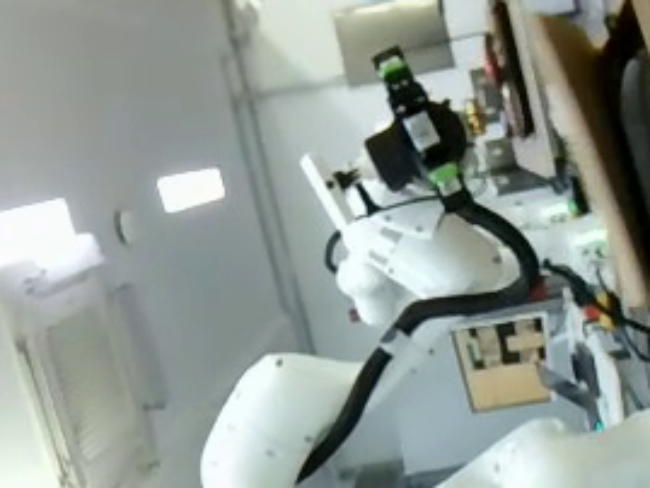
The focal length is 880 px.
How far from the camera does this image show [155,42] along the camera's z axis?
4.584 meters

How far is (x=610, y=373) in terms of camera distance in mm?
2609

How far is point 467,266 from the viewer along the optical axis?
0.931m

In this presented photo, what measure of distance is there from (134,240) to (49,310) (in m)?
0.938

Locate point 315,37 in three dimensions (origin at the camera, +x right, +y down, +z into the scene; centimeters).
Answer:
(-7.4, -141.7, 592.7)

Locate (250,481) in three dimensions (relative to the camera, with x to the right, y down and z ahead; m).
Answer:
(-0.079, 0.244, 0.883)

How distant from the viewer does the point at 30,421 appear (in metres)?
2.648

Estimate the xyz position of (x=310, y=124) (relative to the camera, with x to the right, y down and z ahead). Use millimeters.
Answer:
(-101, -814, 5945)

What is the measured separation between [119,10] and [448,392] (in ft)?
9.700

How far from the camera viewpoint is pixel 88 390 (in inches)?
117.89

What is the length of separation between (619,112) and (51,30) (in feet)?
10.033

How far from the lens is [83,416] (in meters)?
2.927

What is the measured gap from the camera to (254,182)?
5.845m

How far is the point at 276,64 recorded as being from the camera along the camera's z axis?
596.7 centimetres

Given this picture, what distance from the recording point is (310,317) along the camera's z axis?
611.2 centimetres

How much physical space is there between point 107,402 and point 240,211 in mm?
2466

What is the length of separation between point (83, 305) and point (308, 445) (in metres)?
2.401

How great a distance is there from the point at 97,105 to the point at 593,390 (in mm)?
2330
